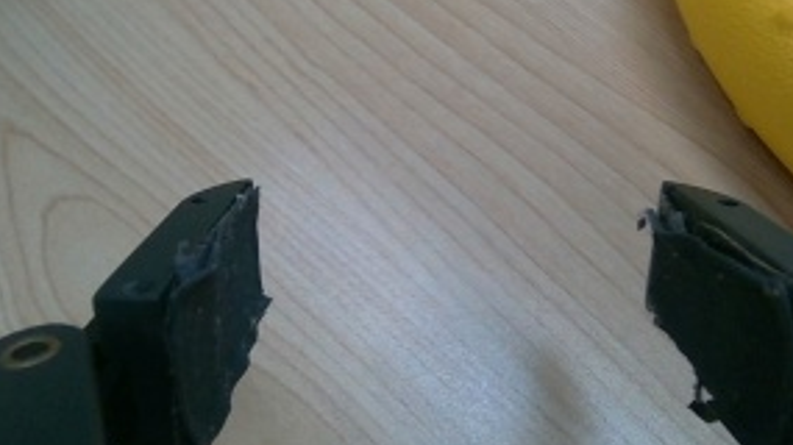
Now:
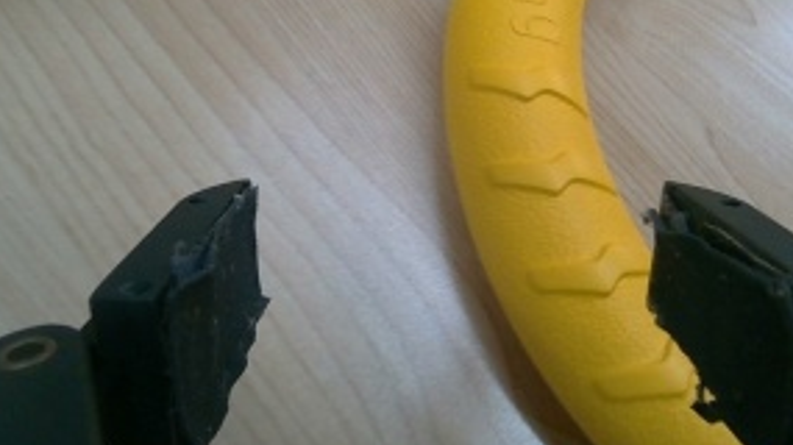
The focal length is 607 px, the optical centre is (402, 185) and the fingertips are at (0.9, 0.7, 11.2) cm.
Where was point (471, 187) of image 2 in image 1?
[745, 51]
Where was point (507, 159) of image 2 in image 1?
out of view
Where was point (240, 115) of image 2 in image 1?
[456, 34]
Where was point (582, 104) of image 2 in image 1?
out of view
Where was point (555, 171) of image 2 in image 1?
out of view
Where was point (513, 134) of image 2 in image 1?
out of view
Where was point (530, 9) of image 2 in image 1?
out of view
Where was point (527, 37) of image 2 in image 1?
out of view
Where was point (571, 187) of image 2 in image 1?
out of view
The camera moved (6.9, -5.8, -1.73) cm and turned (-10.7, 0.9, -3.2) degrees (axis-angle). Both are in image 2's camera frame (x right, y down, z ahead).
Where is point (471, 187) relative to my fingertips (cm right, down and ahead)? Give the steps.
In image 1: (745, 51)
Lens distortion: small
Corrected for the turn = (745, 51) rotated by (10.7, -0.9, 3.2) degrees = (763, -52)
Shift in x = 763 - 471 = 292 px
Pixels from centre = 763 - 402 = 361 px
Depth = (focal length · move right - pixels from centre · move ahead) / shift = (607 · 6.9 - 361 · (-1.73)) / 292 = (4188.3 - (-624.53)) / 292 = 4812.83 / 292 = 16.5 cm
Right of the camera = (x - centre x) · depth / focal length = (471 - 402) · 16.5 / 607 = 1.9 cm
Down from the camera = (y - centre y) · depth / focal length = (187 - 185) · 16.5 / 607 = 0.1 cm
Offset = (right, down, depth) - fingertips = (1.9, 0.1, 16.5) - (0.9, 0.7, 11.2) = (1.0, -0.6, 5.3) cm
Would the fingertips close on that exact spot? no
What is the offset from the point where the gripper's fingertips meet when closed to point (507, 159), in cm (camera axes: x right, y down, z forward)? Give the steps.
In image 1: out of view, so can't triangulate
Depth ≈ 15.1 cm
Right of the camera = (x - centre x) · depth / focal length = (507 - 402) · 15.1 / 607 = 2.6 cm
Down from the camera = (y - centre y) · depth / focal length = (159 - 185) · 15.1 / 607 = -0.6 cm
Offset = (right, down, depth) - fingertips = (2.6, -0.6, 15.1) - (0.9, 0.7, 11.2) = (1.7, -1.3, 3.9) cm
Would the fingertips close on that exact spot? no
